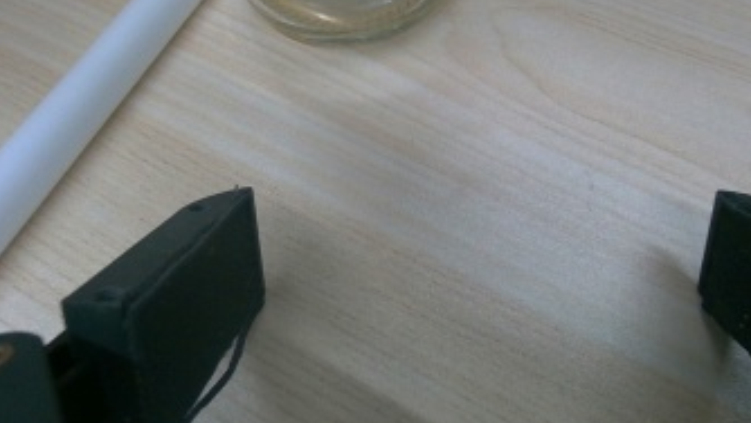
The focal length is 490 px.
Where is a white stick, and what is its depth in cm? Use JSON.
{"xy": [1, 199], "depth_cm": 10.5}
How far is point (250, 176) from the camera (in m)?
0.112
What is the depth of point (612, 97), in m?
0.121
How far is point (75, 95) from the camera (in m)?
0.117
